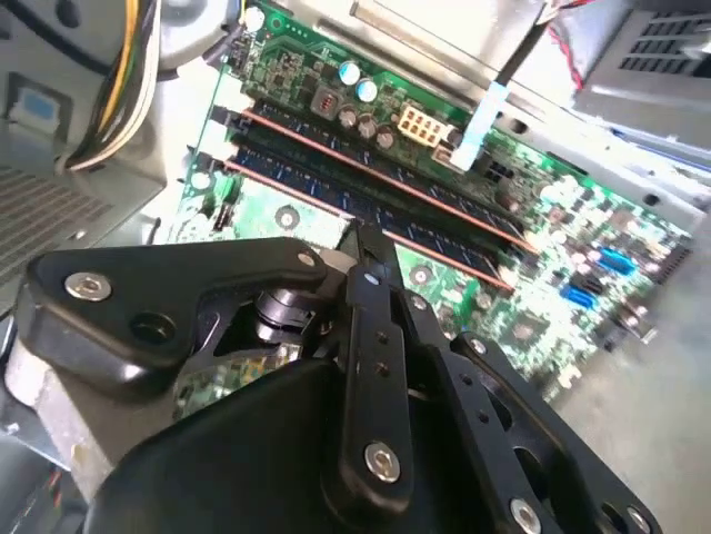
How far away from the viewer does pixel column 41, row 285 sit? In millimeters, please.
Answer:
I'd estimate 64 mm.
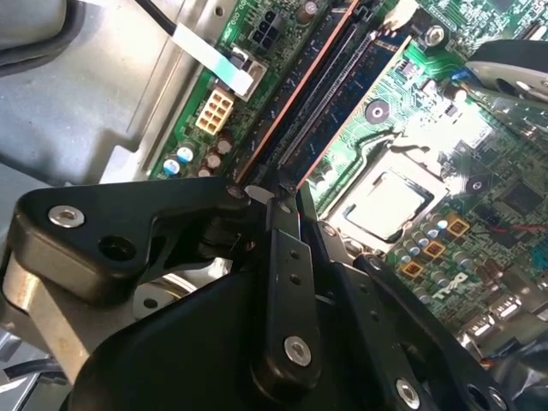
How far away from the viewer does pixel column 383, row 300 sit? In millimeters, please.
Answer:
I'd estimate 105 mm.
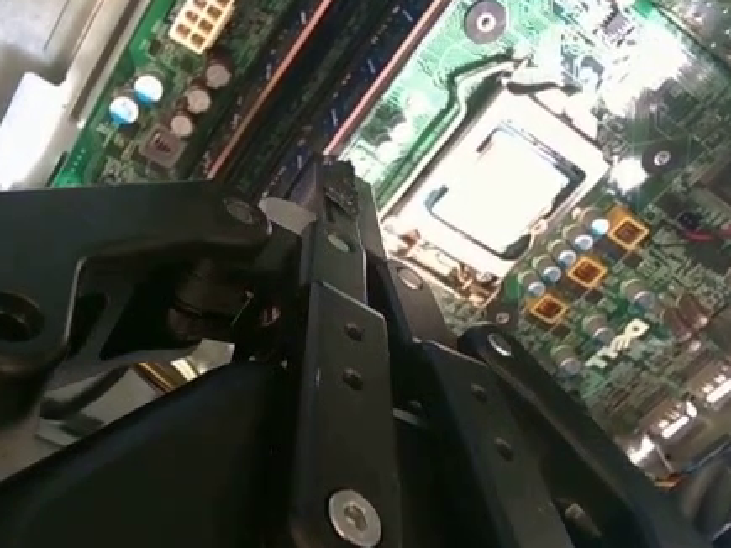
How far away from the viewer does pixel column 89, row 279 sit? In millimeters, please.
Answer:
I'd estimate 85 mm.
